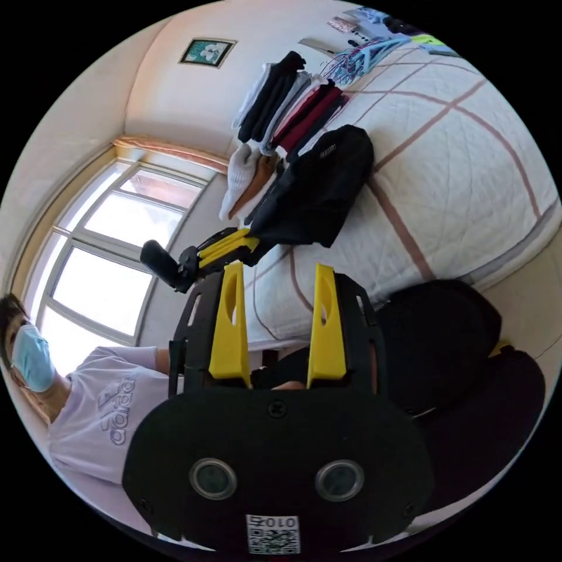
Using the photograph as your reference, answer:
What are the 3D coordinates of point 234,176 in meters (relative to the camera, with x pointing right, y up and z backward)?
(-0.202, 0.487, -0.617)

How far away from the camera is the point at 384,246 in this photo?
6.62 inches

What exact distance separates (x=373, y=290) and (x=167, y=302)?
1.323m

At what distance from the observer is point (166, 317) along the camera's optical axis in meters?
1.031

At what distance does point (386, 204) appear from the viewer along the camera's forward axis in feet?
0.516

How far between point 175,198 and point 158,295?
1.464 metres

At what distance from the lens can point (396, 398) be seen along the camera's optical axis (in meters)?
0.108

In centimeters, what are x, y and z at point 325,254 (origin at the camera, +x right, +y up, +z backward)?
(7.0, 4.9, -24.3)

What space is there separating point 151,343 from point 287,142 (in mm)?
1417

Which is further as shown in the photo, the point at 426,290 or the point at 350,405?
the point at 426,290

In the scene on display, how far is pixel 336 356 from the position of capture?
6.5 centimetres

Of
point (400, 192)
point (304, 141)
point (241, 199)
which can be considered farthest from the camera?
point (241, 199)

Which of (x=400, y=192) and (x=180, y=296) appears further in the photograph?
(x=180, y=296)

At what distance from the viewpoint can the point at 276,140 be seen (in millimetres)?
474

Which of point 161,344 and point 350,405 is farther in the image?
point 161,344

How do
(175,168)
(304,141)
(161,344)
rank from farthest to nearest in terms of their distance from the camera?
(175,168) → (161,344) → (304,141)

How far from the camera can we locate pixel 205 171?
1804 mm

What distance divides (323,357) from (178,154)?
8.301ft

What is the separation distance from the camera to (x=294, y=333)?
0.377 m

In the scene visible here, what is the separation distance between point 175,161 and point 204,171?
0.452 meters

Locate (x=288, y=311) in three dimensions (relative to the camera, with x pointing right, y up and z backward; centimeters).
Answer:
(1.9, -5.4, -34.0)

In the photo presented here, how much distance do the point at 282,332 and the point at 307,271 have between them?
19.5 centimetres

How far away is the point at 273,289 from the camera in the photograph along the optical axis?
1.211 ft
